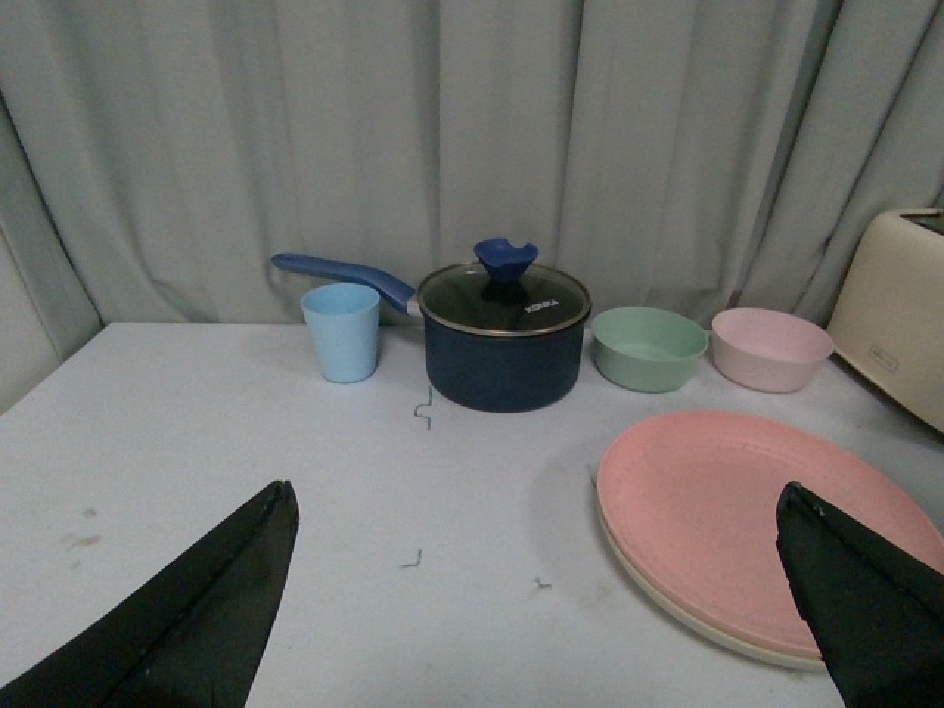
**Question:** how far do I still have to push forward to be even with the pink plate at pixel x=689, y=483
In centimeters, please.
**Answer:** I'd say 27.7 centimetres.

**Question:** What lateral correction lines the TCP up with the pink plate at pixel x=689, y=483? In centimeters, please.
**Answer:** Looks like 16.4 centimetres to the right.

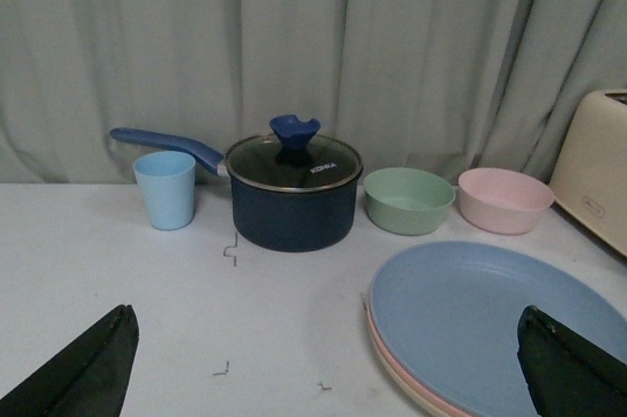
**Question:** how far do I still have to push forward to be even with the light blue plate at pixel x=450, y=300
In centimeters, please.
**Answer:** I'd say 28.4 centimetres.

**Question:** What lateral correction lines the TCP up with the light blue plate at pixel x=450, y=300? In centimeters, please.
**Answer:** Looks like 17.0 centimetres to the right.

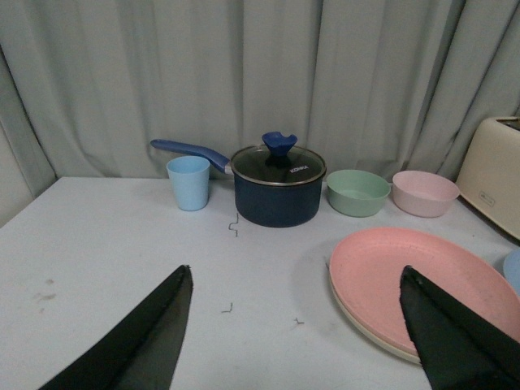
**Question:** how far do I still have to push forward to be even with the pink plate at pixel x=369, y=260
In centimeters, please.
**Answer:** I'd say 28.9 centimetres.

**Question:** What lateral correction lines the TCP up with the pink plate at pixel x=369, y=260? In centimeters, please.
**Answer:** Looks like 15.2 centimetres to the right.

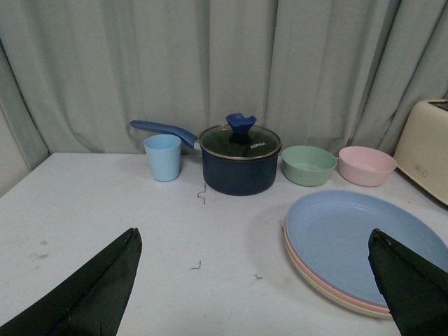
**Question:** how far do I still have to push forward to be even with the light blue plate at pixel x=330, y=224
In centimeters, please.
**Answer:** I'd say 28.7 centimetres.

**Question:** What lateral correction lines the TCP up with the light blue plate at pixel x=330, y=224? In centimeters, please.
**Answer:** Looks like 17.3 centimetres to the right.

